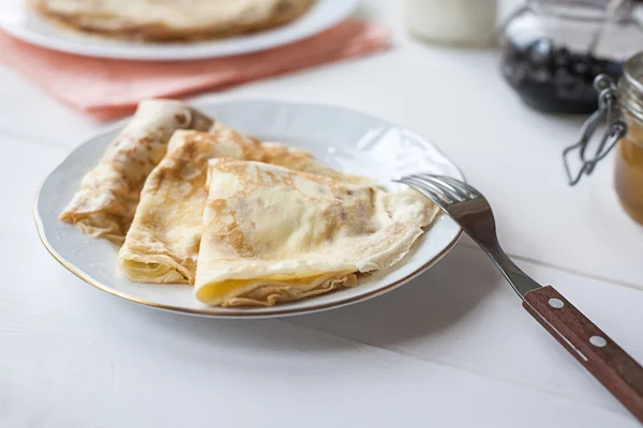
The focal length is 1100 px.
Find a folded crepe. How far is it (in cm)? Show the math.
Position in the image: (187, 201)
Edge pixels: (120, 268), (257, 139)
Apparent size = √((257 − 120)² + (268 − 139)²) = 188 px
True size ≈ 8.7 cm
Distance = focal length × true size ÷ apparent size = 1100 × 8.7 ÷ 188 = 50.9 cm
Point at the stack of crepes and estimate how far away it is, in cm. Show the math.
Position in the image: (237, 212)
Edge pixels: (83, 183), (410, 244)
Apparent size = √((410 − 83)² + (244 − 183)²) = 333 px
True size ≈ 15.1 cm
Distance = focal length × true size ÷ apparent size = 1100 × 15.1 ÷ 333 = 49.9 cm
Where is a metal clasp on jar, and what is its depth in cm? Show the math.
Position in the image: (591, 127)
Edge pixels: (572, 185), (615, 85)
Apparent size = √((615 − 572)² + (185 − 85)²) = 109 px
True size ≈ 5.4 cm
Distance = focal length × true size ÷ apparent size = 1100 × 5.4 ÷ 109 = 54.5 cm
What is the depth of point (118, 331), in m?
0.471
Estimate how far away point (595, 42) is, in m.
0.644
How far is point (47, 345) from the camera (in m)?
0.466
